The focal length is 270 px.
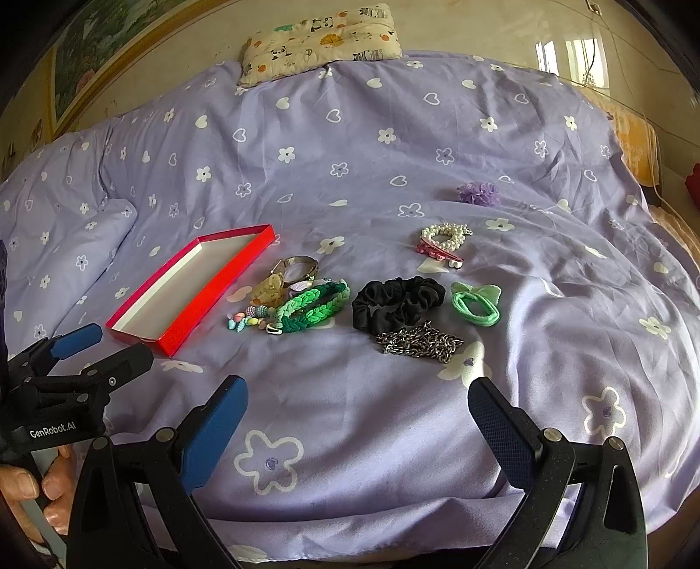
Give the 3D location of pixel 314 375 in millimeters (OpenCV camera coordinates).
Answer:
(-30, 55, 190)

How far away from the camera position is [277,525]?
105 millimetres

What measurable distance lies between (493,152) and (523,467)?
62.7 cm

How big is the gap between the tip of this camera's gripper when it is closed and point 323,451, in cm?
5.5

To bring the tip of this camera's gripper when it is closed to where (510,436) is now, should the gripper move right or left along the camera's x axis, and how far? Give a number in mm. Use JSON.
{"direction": "right", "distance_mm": 49}

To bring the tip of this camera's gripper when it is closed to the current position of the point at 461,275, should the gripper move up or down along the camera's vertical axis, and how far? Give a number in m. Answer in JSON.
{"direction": "up", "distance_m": 0.064}

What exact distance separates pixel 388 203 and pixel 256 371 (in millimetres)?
362

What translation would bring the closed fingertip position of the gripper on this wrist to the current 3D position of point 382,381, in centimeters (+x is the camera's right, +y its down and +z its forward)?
(1.7, 2.0, 5.1)

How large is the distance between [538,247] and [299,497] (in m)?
0.357

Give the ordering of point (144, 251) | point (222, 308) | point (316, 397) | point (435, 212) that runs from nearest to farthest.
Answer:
point (316, 397) < point (222, 308) < point (435, 212) < point (144, 251)

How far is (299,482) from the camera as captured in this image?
12.4 centimetres

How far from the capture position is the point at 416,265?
0.302m

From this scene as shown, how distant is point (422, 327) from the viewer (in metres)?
0.223

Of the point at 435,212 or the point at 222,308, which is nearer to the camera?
the point at 222,308

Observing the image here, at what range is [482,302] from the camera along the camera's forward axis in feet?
0.673

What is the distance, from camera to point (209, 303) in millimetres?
311

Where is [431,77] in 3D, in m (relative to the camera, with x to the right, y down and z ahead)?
(0.188, -0.552, 0.477)

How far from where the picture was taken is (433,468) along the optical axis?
0.418 feet

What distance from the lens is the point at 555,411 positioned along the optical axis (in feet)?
0.435

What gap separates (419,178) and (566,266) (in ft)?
1.174

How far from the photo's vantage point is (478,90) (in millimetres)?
463

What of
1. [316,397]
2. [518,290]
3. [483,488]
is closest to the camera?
[483,488]

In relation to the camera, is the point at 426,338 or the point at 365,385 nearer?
the point at 365,385

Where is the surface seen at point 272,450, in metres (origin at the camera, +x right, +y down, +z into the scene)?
(-0.050, 0.090, 0.138)

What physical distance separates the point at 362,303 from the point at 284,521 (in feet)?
0.585

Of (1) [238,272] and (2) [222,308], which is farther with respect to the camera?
(1) [238,272]

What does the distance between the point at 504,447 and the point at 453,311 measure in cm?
16.0
